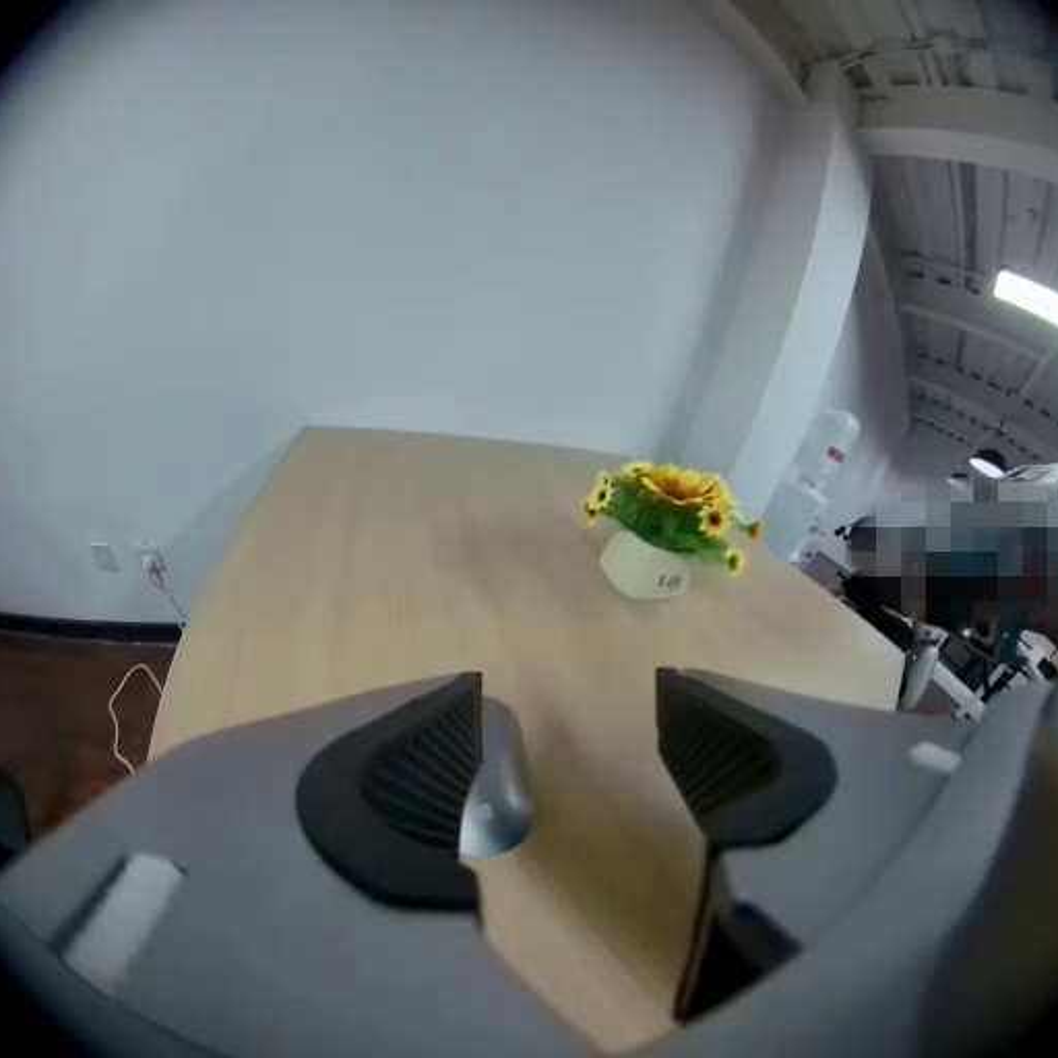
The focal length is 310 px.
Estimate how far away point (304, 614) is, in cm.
23.4
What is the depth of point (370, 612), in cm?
26.5
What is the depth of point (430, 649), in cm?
25.3
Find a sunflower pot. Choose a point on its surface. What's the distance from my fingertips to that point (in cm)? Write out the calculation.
Where the fingertips would meet: pixel (579, 670), depth ≈ 11.0 cm
Sunflower pot: pixel (643, 571), depth ≈ 37.2 cm
Ahead = object depth − fingertip depth = 37.2 − 11.0 = 26.2 cm
Right of the fingertips ≈ 9.7 cm
Down from the fingertips ≈ 0.1 cm
Total distance = √(ahead² + right² + down²) = √(26.2² + 9.7² + 0.1²) = 27.9 cm
